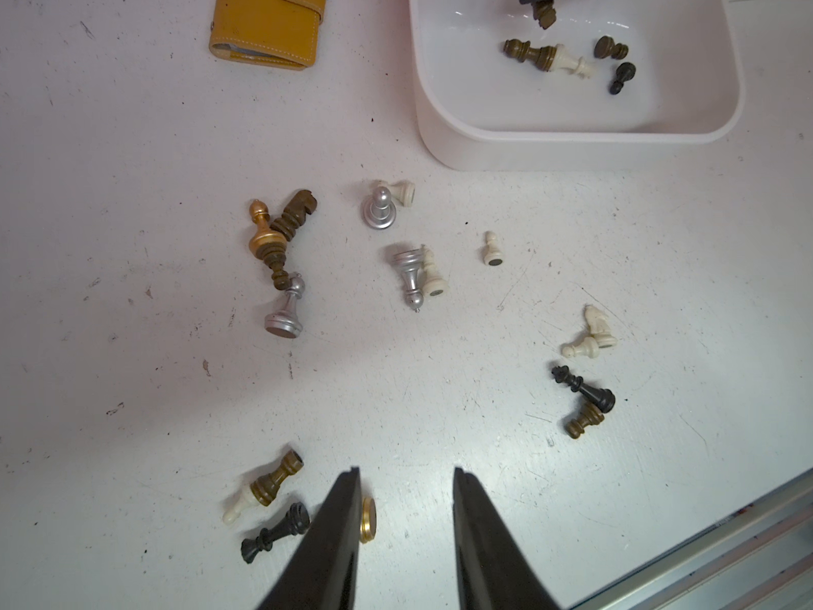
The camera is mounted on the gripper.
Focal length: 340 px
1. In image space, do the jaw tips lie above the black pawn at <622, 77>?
No.
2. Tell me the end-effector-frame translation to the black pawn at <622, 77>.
19.3 centimeters to the right / 11.5 centimeters up / 28.9 centimeters forward.
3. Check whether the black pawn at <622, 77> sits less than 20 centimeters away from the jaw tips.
No.
